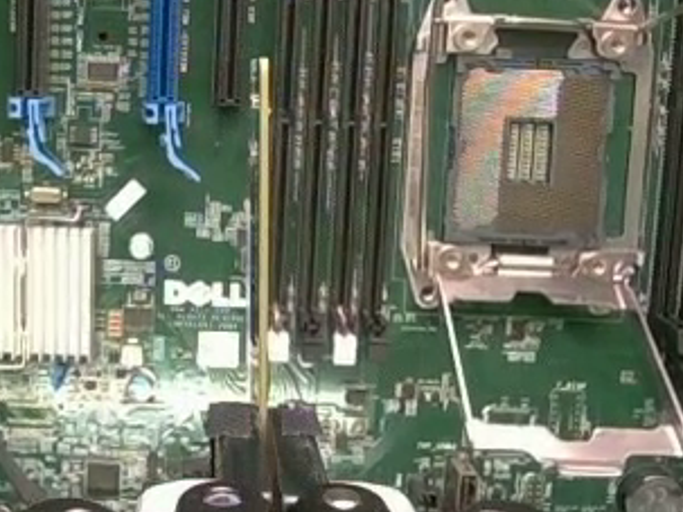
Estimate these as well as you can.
Q1. i need the depth for the spot at pixel (x=158, y=143)
Use centimetres.
A1. Around 27.2cm

Q2. how far is it the spot at pixel (x=154, y=100) to the spot at pixel (x=573, y=276)
Use centimetres.
A2. Around 14.3cm

Q3. Is the spot at pixel (x=154, y=100) or the spot at pixel (x=566, y=371) the nearer one?
A3. The spot at pixel (x=154, y=100)

Q4. Please report the distance between the lens and the spot at pixel (x=41, y=411). Use centimetres.
A4. Around 28.4cm

Q5. Quick sanity check: the spot at pixel (x=483, y=233) more than 50cm out from the camera? (yes/no)
A5. No

Q6. Compute the depth of the spot at pixel (x=573, y=276) in camera coordinates. Use centimetres.
A6. Around 29.5cm

